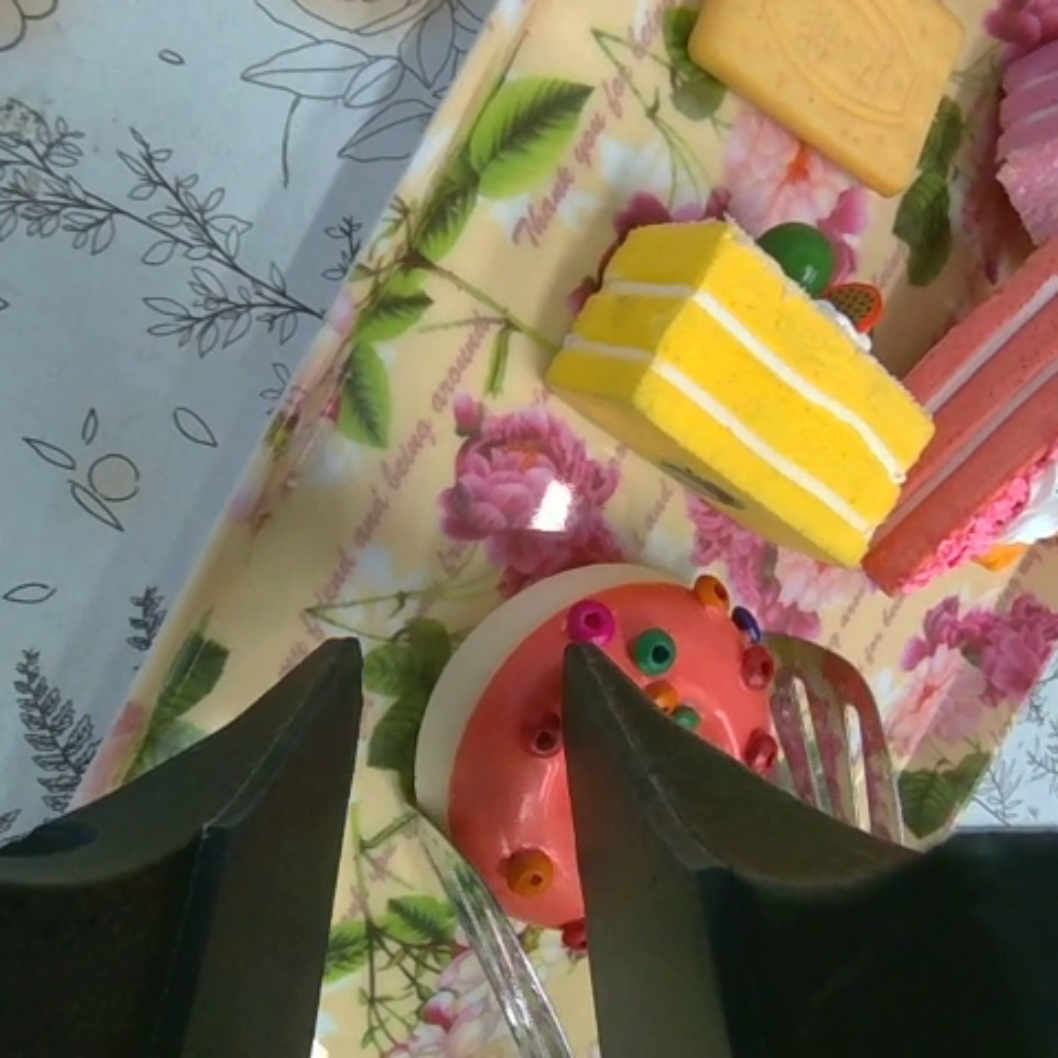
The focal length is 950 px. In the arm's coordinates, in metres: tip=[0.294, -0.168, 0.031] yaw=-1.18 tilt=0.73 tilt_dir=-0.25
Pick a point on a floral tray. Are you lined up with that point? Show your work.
Floral tray: at (419, 463)
Going straight down, the gripper lands at: (406, 613)
Error right in the picture ≈ 0.003 m
Error up in the picture ≈ 0.026 m
Picture right, in the arm's axes = (cos(yaw), sin(yaw)) = (cos(-1.18), sin(-1.18)) = (0.381, -0.925)
Picture up, in the arm's axes = (-sin(yaw), cos(yaw)) = (0.925, 0.381)
Move = error right × picture right + error up × picture up = 0.003 × (0.381, -0.925) + 0.026 × (0.925, 0.381) = (0.025, 0.007) m
Goal = tip + move = (0.294, -0.168) + (0.025, 0.007) = (0.319, -0.161) m
Length of the move = √(0.025² + 0.007²) = 0.026 m
Lined up (within 0.02 m)? 0.026 ≥ 0.02, so no
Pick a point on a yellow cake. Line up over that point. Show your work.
Yellow cake: at (739, 386)
Going straight down, the gripper lands at: (406, 613)
Error right in the picture ≈ 0.046 m
Error up in the picture ≈ 0.041 m
Picture right, in the arm's axes = (cos(yaw), sin(yaw)) = (cos(-1.18), sin(-1.18)) = (0.381, -0.925)
Picture up, in the arm's axes = (-sin(yaw), cos(yaw)) = (0.925, 0.381)
Move = error right × picture right + error up × picture up = 0.046 × (0.381, -0.925) + 0.041 × (0.925, 0.381) = (0.055, -0.027) m
Goal = tip + move = (0.294, -0.168) + (0.055, -0.027) = (0.349, -0.195) m
Length of the move = √(0.055² + (-0.027)²) = 0.061 m
Lined up before moving (within 0.02 m)? 0.061 ≥ 0.02, so no
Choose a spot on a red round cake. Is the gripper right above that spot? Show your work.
Red round cake: at (499, 799)
Going straight down, the gripper lands at: (406, 613)
Error right in the picture ≈ 0.003 m
Error up in the picture ≈ -0.023 m
Picture right, in the arm's axes = (cos(yaw), sin(yaw)) = (cos(-1.18), sin(-1.18)) = (0.381, -0.925)
Picture up, in the arm's axes = (-sin(yaw), cos(yaw)) = (0.925, 0.381)
Move = error right × picture right + error up × picture up = 0.003 × (0.381, -0.925) + (-0.023) × (0.925, 0.381) = (-0.020, -0.012) m
Goal = tip + move = (0.294, -0.168) + (-0.020, -0.012) = (0.274, -0.180) m
Length of the move = √((-0.020)² + (-0.012)²) = 0.023 m
Lined up (within 0.02 m)? 0.023 ≥ 0.02, so no
